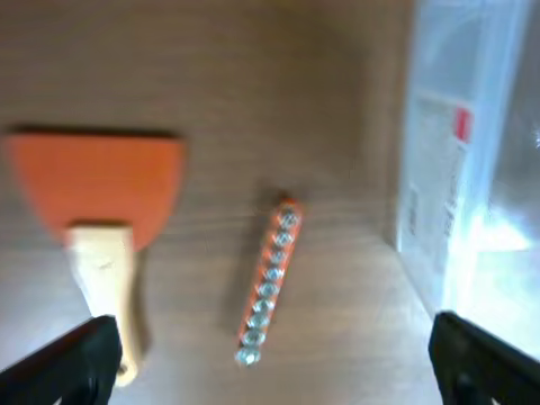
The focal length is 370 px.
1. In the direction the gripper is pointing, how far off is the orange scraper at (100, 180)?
13.0 cm or so.
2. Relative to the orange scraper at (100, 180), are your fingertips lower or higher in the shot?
The fingertips are lower in the shot.
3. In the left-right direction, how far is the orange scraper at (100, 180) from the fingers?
Just about 10.6 cm left.
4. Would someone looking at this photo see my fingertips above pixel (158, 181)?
No.
